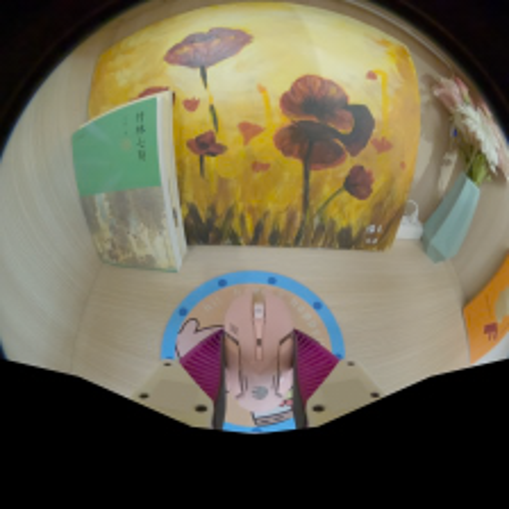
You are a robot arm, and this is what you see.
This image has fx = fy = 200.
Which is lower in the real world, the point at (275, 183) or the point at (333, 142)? The one that's lower is the point at (275, 183).
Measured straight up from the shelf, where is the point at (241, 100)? Measured up from the shelf, the point at (241, 100) is at 206mm.
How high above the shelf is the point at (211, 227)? Measured up from the shelf, the point at (211, 227) is at 36mm.
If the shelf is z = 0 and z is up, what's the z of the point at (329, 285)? Relative to the shelf, the height of the point at (329, 285) is 0mm.
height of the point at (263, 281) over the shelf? Relative to the shelf, the height of the point at (263, 281) is 0mm.
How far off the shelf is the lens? The camera is 228mm above the shelf.
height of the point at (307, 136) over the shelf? Relative to the shelf, the height of the point at (307, 136) is 166mm.
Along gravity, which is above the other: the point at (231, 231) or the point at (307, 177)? Of the point at (231, 231) and the point at (307, 177), the point at (307, 177) is higher.
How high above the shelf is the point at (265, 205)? The point at (265, 205) is 72mm above the shelf.
